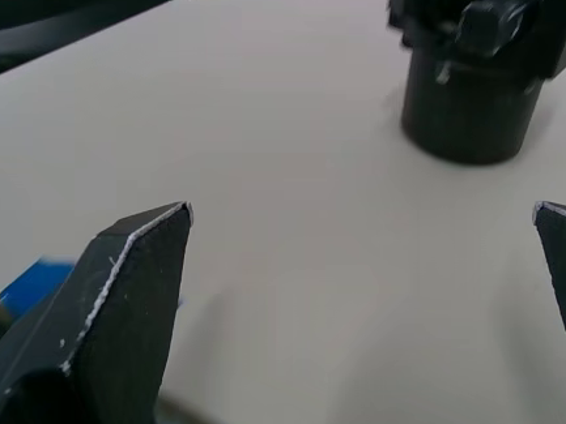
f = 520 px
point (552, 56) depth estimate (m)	0.148
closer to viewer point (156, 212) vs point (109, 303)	point (109, 303)
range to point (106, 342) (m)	0.067
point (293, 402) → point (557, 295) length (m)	0.061
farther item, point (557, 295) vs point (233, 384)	point (233, 384)
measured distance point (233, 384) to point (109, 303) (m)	0.062
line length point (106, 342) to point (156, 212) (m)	0.030
